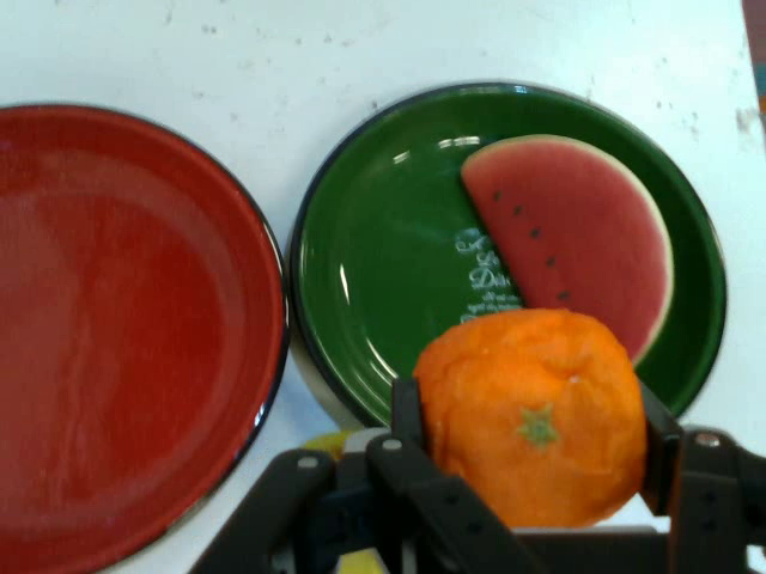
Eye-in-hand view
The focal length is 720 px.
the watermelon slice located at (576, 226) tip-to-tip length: 0.129 meters
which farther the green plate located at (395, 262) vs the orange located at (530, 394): the green plate
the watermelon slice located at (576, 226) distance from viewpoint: 0.373 meters
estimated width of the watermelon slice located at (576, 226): 0.079 meters
